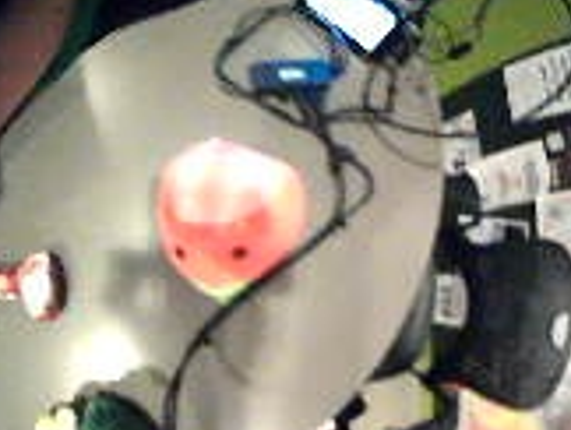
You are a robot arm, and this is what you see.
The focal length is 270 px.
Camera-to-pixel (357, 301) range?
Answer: That's 293 millimeters.
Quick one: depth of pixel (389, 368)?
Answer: It's roughly 631 millimeters from the lens.
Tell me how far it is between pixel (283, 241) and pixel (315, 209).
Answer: Close to 130 millimeters.
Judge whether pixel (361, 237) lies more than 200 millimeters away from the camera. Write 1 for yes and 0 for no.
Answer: 1
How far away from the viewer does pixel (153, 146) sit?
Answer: About 275 millimeters from the camera.
